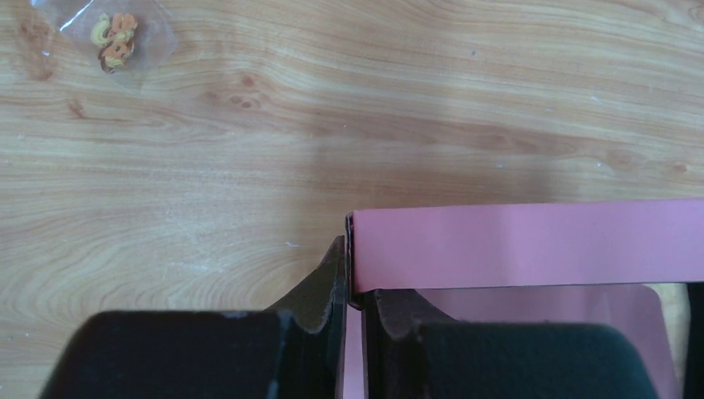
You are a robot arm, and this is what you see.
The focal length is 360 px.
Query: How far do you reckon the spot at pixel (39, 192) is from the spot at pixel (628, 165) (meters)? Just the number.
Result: 0.326
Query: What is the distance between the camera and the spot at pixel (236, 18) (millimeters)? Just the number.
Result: 174
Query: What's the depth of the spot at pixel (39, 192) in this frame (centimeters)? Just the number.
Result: 16.4
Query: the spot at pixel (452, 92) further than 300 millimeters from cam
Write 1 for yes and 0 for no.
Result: 0
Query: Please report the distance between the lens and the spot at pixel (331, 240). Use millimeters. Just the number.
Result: 193
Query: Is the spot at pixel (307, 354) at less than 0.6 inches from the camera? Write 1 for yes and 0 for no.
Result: 0
